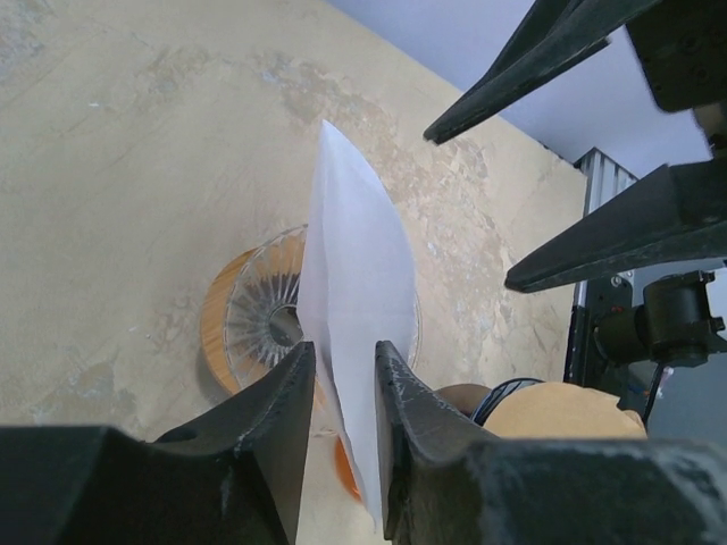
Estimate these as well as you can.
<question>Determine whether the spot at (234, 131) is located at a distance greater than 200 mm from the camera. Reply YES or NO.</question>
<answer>YES</answer>
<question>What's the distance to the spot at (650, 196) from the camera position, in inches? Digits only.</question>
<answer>5.2</answer>
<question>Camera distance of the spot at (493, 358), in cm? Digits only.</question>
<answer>48.3</answer>
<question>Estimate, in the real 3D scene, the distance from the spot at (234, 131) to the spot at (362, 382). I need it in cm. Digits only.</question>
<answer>36.1</answer>
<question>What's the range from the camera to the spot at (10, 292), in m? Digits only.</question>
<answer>0.323</answer>
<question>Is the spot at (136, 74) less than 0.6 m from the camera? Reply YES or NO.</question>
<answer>YES</answer>
